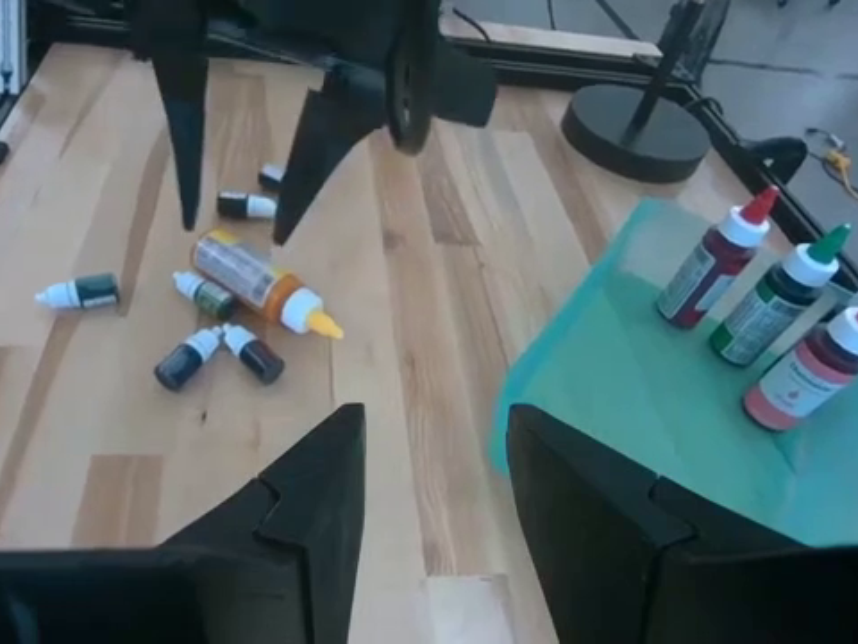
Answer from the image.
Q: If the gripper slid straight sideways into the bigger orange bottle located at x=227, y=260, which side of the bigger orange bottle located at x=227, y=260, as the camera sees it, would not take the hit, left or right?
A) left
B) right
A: A)
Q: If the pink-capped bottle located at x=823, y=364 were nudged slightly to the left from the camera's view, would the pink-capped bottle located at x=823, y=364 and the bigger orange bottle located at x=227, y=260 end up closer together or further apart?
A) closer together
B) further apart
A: A)
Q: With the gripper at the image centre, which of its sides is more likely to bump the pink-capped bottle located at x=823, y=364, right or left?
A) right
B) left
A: A)
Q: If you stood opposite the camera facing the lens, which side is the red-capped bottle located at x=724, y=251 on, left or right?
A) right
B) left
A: B)
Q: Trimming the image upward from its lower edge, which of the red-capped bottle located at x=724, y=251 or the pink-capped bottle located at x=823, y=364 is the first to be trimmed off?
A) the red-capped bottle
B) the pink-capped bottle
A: B)
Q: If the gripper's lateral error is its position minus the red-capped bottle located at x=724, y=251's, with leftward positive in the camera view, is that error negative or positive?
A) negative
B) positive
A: B)
